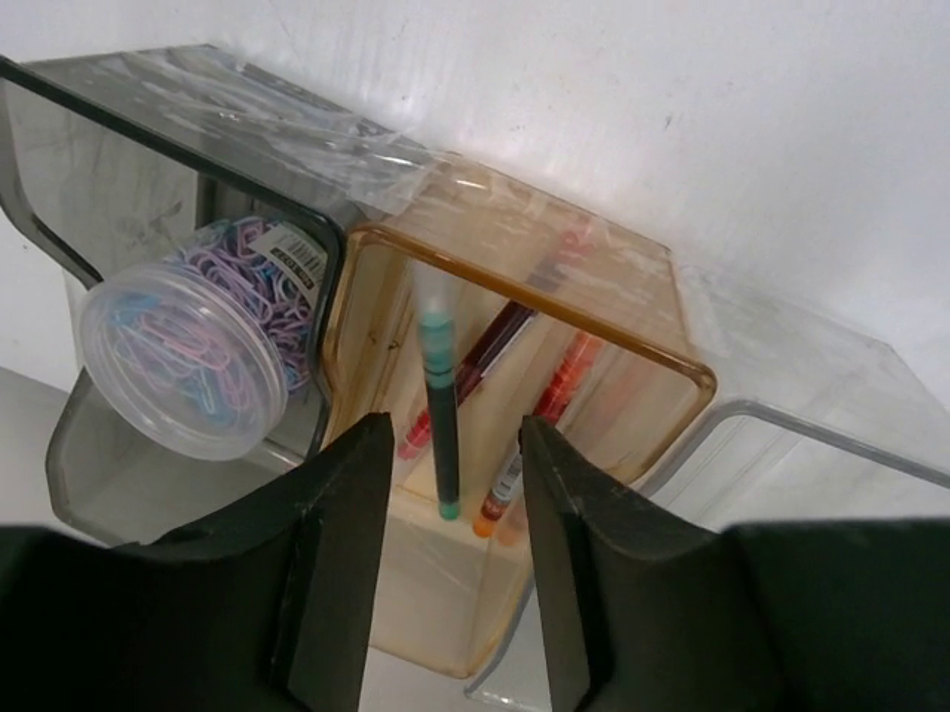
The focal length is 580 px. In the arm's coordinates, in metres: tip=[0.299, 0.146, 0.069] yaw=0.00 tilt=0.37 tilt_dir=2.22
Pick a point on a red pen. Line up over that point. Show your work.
Red pen: at (585, 347)
Spot straight below the gripper: (491, 339)
Offset right in the image ~ 0.029 m
Offset up in the image ~ -0.001 m
Image right, in the arm's axes = (cos(yaw), sin(yaw)) = (cos(0.00), sin(0.00)) = (1.000, 0.000)
Image up, in the arm's axes = (-sin(yaw), cos(yaw)) = (0.000, 1.000)
Move = offset right * image right + offset up * image up = 0.029 * (1.000, 0.000) + (-0.001) * (0.000, 1.000) = (0.029, -0.001) m
Goal = tip + move = (0.299, 0.146) + (0.029, -0.001) = (0.328, 0.145) m
Length of the move = sqrt(0.029**2 + (-0.001)**2) = 0.029 m
Already lined up (within 0.02 m)? 0.029 >= 0.02, so no
